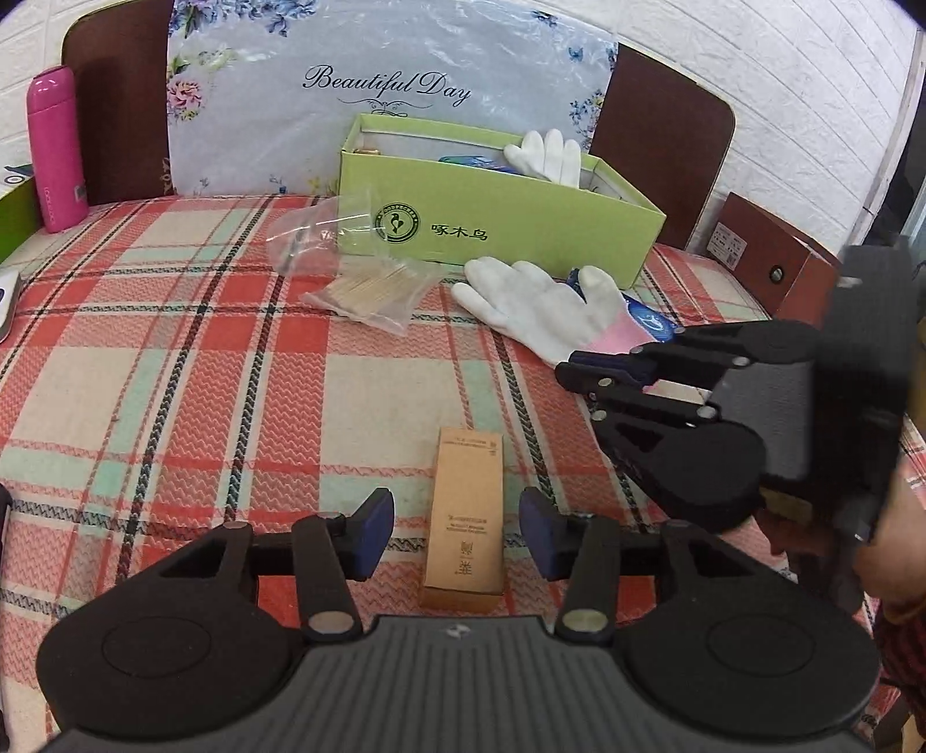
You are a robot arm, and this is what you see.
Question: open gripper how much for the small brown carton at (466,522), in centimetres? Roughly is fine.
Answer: Just about 3 cm.

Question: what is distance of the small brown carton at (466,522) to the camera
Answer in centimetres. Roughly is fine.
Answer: 17 cm.

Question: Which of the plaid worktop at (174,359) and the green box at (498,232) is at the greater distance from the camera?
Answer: Farther: the green box

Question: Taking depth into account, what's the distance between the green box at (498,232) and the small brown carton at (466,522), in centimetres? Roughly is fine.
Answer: Roughly 25 cm.

